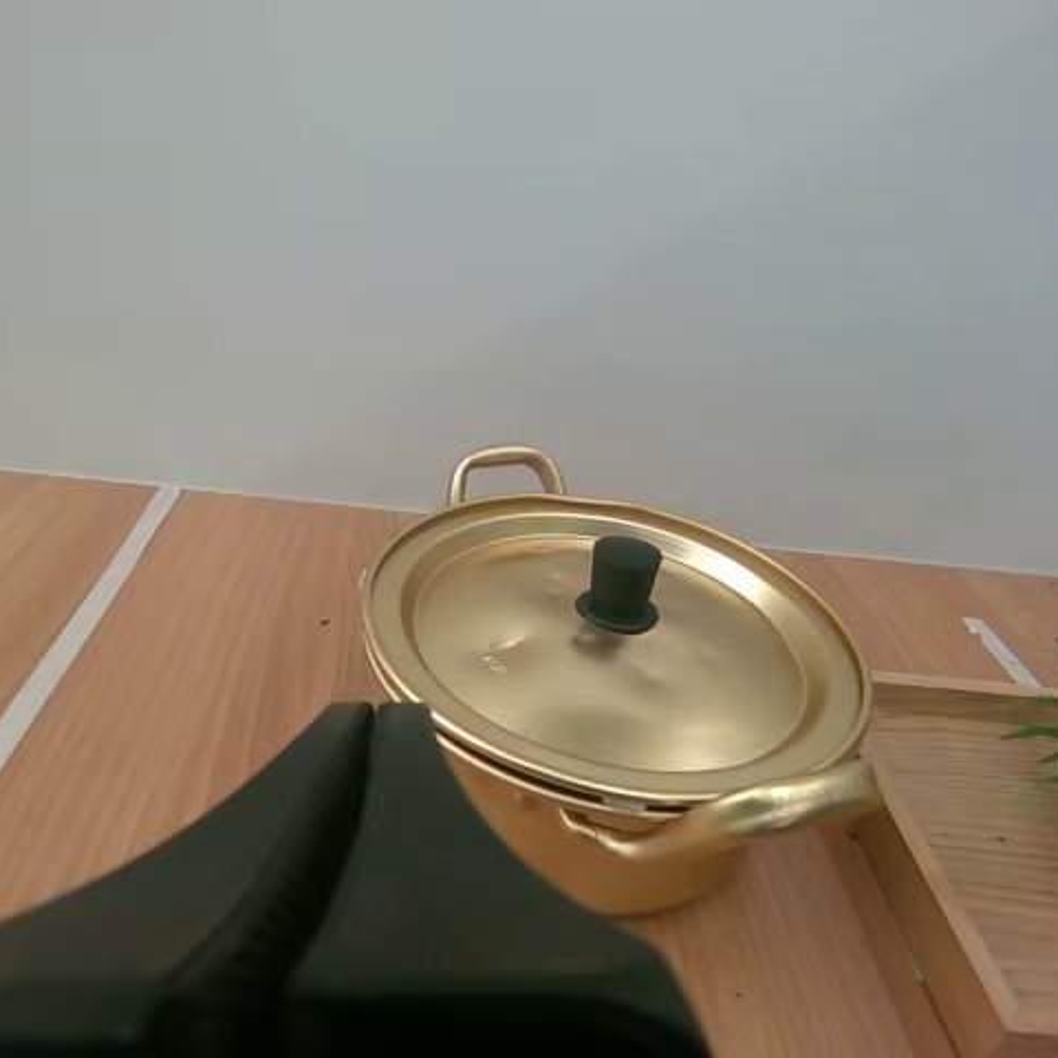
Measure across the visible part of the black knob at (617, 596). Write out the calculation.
Real size: about 3.2 cm
Endpoints: (615, 633), (622, 537)
Apparent size = sqrt((622 - 615)^2 + (633 - 537)^2) = 96 px
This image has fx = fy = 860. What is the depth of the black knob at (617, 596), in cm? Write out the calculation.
Distance = focal length * real size / apparent size = 860 * 3.2 / 96 = 28.7 cm
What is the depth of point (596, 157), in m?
0.40
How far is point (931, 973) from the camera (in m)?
0.26
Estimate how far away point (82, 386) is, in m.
0.46
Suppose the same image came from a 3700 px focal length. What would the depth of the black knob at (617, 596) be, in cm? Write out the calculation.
Distance = focal length * real size / apparent size = 3700 * 3.2 / 96 = 123.3 cm
